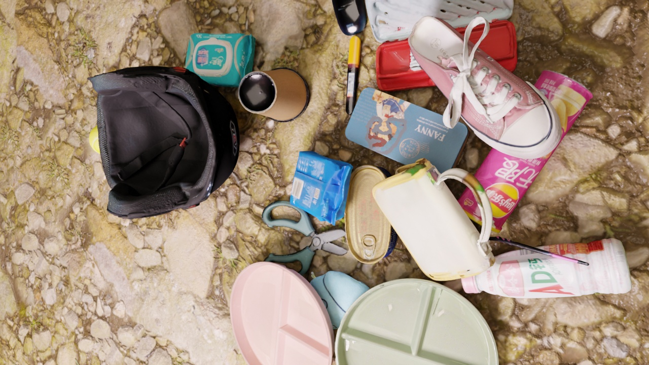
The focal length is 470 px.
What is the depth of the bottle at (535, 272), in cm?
61.1
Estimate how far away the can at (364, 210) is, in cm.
71.5
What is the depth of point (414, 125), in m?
0.652
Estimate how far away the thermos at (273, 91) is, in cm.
74.3
